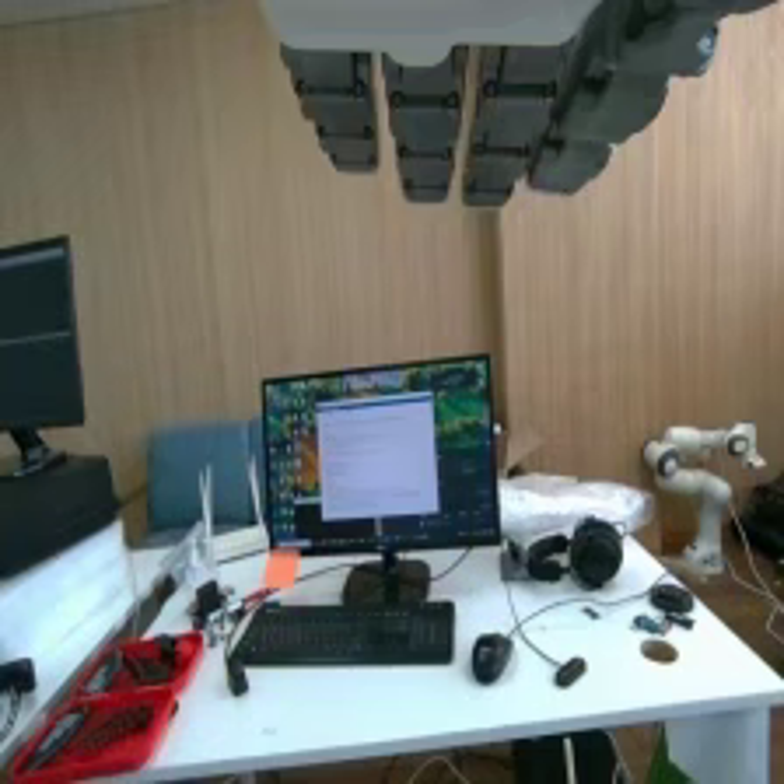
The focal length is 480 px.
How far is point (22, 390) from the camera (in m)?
1.09
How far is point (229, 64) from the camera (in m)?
2.63
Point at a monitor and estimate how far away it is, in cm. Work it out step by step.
Location: (379, 460)
Edge pixels: (266, 488), (493, 474)
Apparent size = sqrt((493 - 266)^2 + (488 - 474)^2) = 227 px
Physical size ≈ 53.0 cm
Distance = focal length * physical size / apparent size = 480 * 53.0 / 227 = 112.1 cm
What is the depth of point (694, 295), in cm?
265.9
